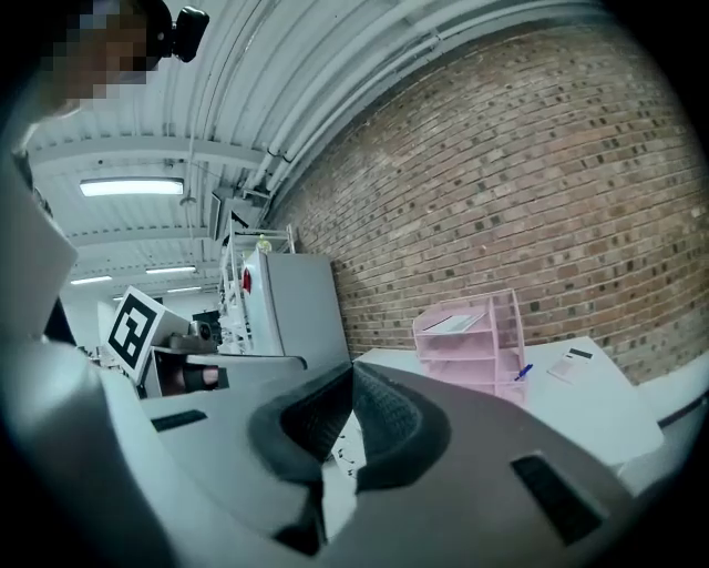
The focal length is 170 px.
(1) The spot at (391, 245) is how far from the camera? Tell me briefly.
Solution: Depth: 958 mm.
(2) The spot at (492, 348) is how far from the camera? Tell me briefly.
Solution: Depth: 341 mm.
(3) The spot at (260, 231) is how far from the camera? Tell me briefly.
Solution: Depth: 1434 mm.
(4) The spot at (440, 176) is how far from the camera? Tell me briefly.
Solution: Depth: 712 mm.
(5) The spot at (227, 179) is how far from the camera? Tell me briefly.
Solution: Depth: 1608 mm.
(6) The spot at (370, 303) is how far from the camera? Tell me briefly.
Solution: Depth: 1108 mm.
(7) At what distance from the camera does the spot at (362, 205) appear? Tell me briefly.
Solution: Roughly 1070 mm.
